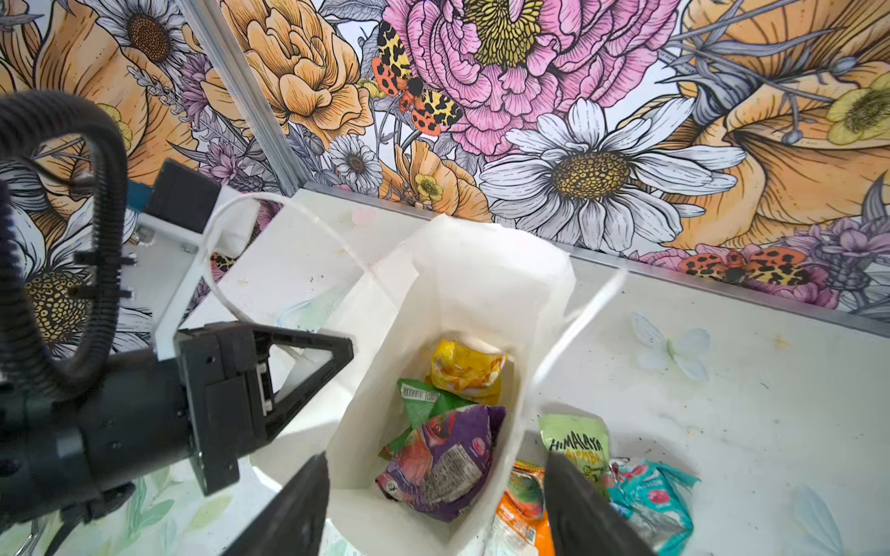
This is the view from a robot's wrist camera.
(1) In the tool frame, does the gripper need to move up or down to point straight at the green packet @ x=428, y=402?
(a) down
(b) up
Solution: (a) down
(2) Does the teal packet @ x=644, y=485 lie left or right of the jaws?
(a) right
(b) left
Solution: (a) right
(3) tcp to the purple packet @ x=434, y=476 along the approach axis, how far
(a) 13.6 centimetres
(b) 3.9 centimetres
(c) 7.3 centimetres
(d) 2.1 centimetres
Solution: (a) 13.6 centimetres
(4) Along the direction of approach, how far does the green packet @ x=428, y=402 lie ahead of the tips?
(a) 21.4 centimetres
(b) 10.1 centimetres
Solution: (a) 21.4 centimetres
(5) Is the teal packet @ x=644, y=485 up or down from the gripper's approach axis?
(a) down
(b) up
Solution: (a) down
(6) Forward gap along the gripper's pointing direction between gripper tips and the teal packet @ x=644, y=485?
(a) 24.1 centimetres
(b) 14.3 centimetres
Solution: (b) 14.3 centimetres
